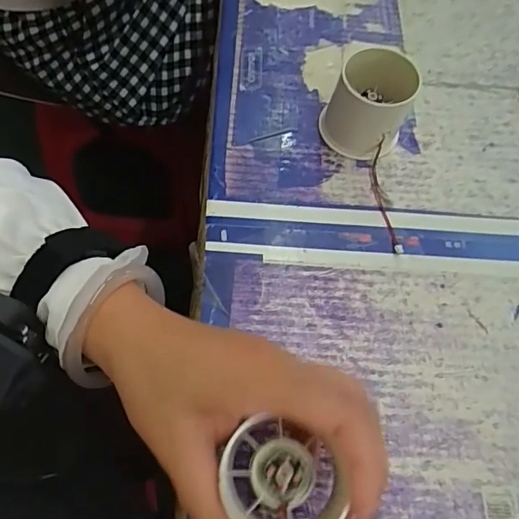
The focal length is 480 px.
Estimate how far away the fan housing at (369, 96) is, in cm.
32.8
